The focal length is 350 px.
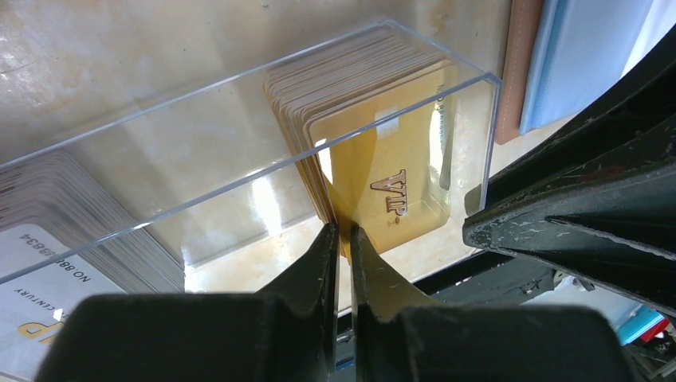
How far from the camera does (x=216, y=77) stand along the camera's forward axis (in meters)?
0.13

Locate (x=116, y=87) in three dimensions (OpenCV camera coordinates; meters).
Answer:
(-0.080, -0.036, 0.120)

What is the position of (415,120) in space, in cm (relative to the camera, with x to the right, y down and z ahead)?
(2.5, -2.5, 12.0)

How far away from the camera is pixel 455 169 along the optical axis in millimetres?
143

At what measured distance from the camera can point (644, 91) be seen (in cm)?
10.1

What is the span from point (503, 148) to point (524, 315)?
0.699 feet

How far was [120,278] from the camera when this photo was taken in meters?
0.12

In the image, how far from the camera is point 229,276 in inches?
8.08

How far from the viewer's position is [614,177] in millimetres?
94

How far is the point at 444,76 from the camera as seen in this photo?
11.3 cm

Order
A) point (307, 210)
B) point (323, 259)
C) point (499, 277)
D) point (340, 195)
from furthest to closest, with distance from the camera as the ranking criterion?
point (499, 277) > point (307, 210) > point (340, 195) > point (323, 259)

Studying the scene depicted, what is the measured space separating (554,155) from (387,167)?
0.06 metres

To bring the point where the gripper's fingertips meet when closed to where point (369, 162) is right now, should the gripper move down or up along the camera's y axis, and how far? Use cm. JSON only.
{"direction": "up", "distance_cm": 2.9}

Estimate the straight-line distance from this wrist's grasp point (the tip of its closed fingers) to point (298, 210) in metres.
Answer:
0.05

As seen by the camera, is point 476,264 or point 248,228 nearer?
point 248,228

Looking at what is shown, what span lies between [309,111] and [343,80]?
1.7cm

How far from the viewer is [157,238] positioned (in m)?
0.17

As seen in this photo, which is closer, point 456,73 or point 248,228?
point 456,73

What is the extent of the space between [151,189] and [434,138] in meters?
0.12

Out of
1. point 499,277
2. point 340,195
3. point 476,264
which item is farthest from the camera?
point 499,277

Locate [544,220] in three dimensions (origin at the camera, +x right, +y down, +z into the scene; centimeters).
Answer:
(7.0, 1.0, 11.9)

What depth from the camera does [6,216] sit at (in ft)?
0.33

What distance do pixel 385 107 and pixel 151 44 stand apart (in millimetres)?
82

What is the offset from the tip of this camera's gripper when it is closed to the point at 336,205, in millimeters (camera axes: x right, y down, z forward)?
(-3, -14, -17)

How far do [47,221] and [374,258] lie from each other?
3.85 inches

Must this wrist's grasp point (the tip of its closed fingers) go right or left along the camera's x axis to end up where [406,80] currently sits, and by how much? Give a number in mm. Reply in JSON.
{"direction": "right", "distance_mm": 20}

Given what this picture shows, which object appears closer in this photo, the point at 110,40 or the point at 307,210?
the point at 110,40
